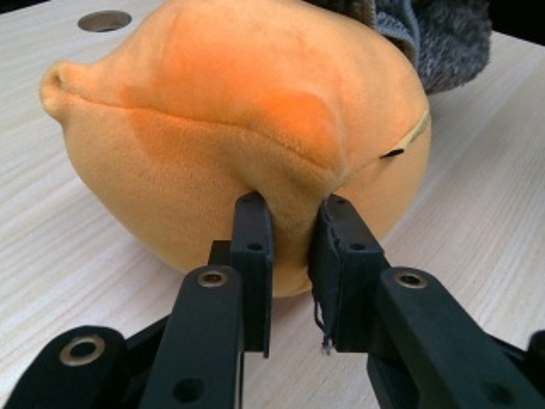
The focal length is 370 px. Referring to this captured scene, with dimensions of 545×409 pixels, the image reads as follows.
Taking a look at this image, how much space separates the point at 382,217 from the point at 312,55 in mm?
62

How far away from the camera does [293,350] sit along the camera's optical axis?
151 mm

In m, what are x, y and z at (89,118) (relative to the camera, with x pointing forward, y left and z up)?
(0.108, 0.055, 0.026)

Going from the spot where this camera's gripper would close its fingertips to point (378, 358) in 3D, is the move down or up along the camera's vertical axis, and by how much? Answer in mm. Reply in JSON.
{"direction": "down", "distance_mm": 24}

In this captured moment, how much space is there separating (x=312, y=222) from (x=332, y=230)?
1.2cm

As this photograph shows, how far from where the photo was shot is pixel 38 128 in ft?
0.773

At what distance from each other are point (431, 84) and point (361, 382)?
0.147 meters

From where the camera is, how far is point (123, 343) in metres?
0.059

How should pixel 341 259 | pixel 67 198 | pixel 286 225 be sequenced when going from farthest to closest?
pixel 67 198, pixel 286 225, pixel 341 259

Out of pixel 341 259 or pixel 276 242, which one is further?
pixel 276 242

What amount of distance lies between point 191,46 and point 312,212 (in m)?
0.062

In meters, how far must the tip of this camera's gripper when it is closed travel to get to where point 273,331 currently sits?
0.063

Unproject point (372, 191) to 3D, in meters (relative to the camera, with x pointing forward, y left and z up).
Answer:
(0.121, -0.032, 0.004)

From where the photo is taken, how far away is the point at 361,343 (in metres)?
0.083

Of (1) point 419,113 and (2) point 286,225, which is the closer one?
(2) point 286,225

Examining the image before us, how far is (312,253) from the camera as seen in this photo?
0.100 m

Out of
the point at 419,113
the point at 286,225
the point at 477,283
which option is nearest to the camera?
the point at 286,225

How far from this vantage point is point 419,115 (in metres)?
0.137

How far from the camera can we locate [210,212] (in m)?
0.104

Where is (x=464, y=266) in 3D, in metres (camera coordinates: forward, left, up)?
(0.183, -0.093, -0.030)

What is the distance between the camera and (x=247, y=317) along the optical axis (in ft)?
0.260

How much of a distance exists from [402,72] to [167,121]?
8.4cm

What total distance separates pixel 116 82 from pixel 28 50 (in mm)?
277

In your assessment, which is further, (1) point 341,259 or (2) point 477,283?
(2) point 477,283

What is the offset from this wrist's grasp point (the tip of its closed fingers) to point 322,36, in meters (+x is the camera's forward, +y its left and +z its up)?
(0.003, -0.010, 0.060)

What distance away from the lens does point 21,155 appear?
0.217 m

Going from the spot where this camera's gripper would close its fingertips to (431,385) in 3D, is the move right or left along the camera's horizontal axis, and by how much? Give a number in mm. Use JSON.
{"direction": "right", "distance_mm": 17}
